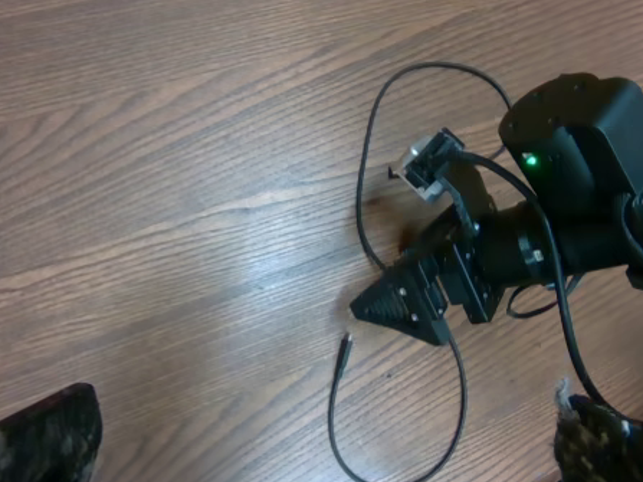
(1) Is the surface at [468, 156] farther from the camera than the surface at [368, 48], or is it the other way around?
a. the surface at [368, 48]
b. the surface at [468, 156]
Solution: a
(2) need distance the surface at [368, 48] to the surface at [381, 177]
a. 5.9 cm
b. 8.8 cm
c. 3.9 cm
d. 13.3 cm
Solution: d
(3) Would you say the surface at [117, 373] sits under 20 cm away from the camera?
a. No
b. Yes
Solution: a
